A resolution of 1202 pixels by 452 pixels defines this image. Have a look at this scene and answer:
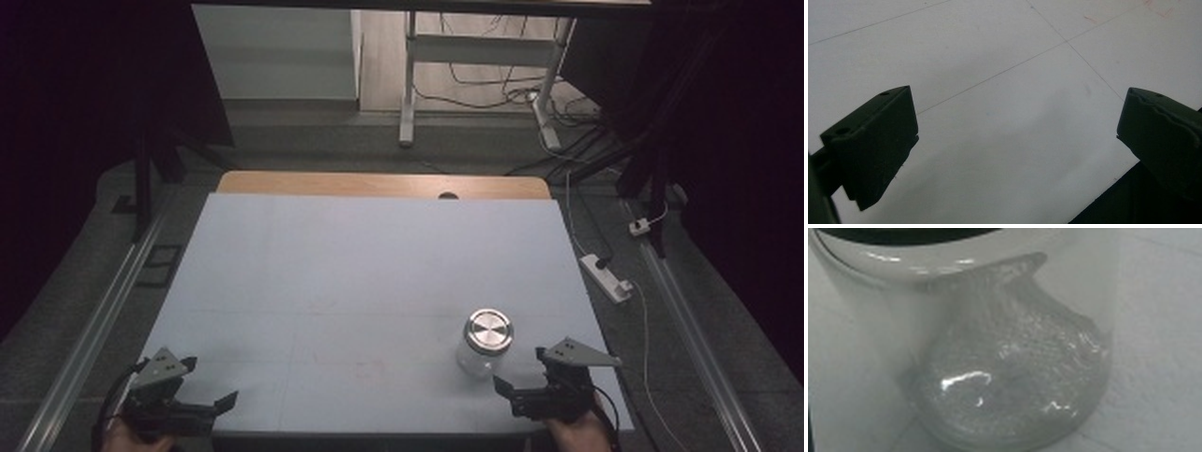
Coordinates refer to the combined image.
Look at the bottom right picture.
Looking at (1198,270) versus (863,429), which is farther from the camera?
(1198,270)

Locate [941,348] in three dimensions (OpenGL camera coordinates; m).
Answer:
(-0.024, -0.004, -0.183)

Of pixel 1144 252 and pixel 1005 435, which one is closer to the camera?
pixel 1005 435

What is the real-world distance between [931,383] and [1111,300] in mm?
77

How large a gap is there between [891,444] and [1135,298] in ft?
0.351

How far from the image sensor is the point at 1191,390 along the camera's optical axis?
0.160 metres

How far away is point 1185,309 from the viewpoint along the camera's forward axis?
0.589 ft

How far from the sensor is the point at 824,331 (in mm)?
199

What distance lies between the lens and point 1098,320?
7.14 inches

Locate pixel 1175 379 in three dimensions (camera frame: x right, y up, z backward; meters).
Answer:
(0.059, -0.014, -0.163)

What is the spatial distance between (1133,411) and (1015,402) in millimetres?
40

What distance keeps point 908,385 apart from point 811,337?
5.4 centimetres

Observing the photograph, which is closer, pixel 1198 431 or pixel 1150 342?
pixel 1198 431

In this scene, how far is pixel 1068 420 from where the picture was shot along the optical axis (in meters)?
0.158

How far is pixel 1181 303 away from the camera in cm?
18.2

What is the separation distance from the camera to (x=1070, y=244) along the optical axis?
208mm

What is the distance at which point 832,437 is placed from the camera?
0.167m
